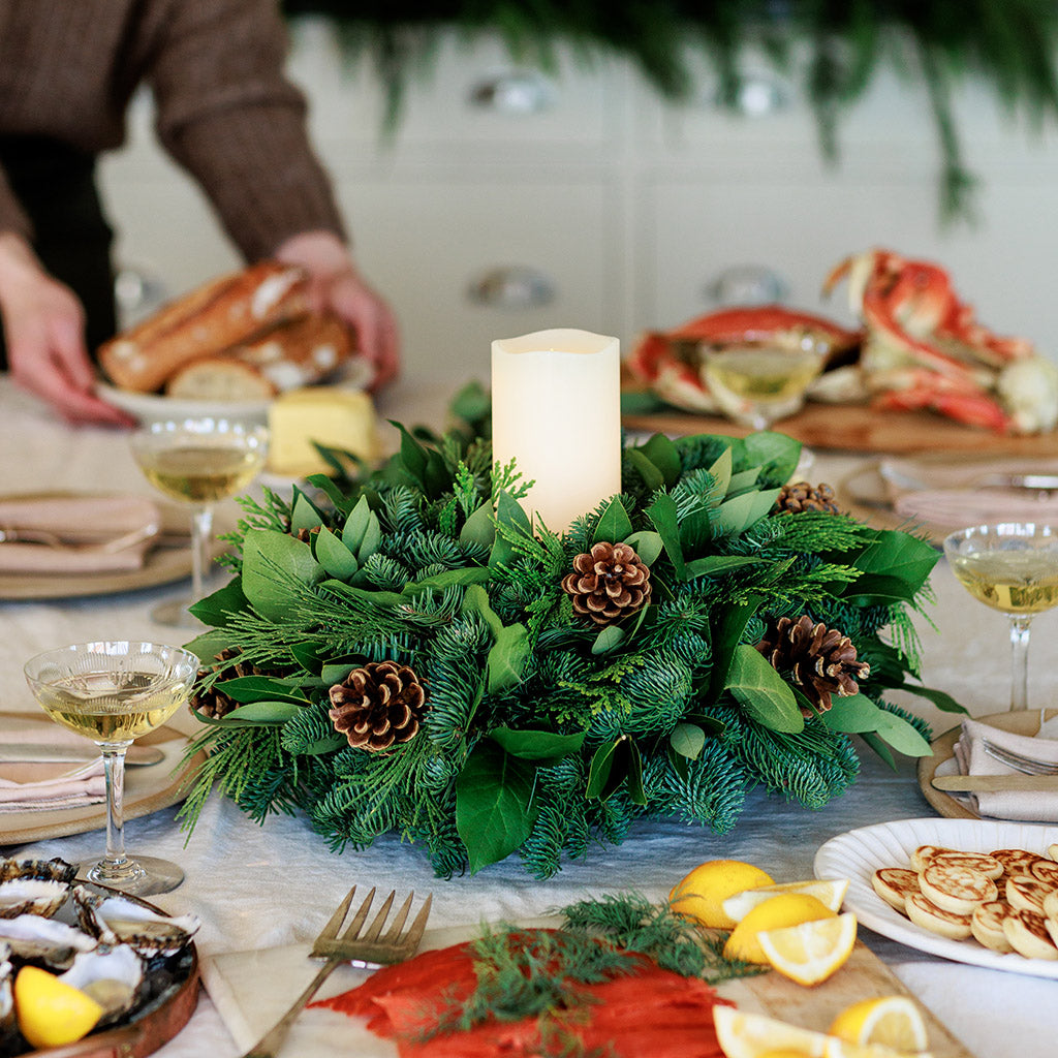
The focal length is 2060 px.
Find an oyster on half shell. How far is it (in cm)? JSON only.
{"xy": [132, 924], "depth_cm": 100.3}
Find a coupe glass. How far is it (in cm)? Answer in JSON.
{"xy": [114, 721], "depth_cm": 109.2}
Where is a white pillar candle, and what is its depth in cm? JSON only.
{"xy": [558, 419], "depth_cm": 117.5}
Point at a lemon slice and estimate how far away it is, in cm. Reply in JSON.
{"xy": [766, 892], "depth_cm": 103.2}
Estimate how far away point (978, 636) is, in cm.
153.9
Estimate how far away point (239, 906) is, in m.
1.105
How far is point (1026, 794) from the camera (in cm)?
115.5
